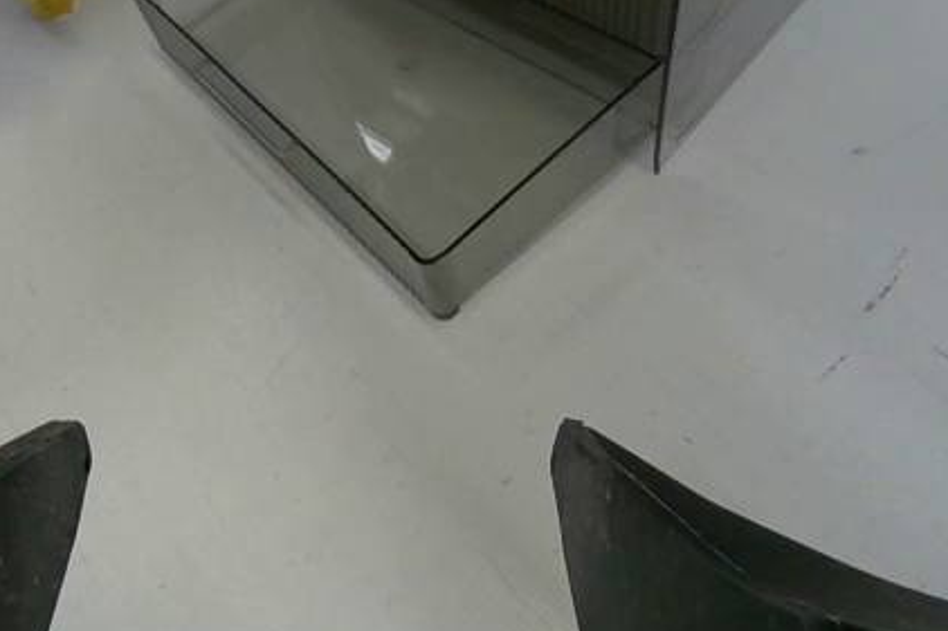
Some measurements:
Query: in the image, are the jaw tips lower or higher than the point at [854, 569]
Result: higher
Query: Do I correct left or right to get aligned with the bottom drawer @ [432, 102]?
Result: right
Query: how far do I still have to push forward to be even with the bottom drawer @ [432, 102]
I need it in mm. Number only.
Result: 278
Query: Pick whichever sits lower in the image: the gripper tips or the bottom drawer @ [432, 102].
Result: the gripper tips
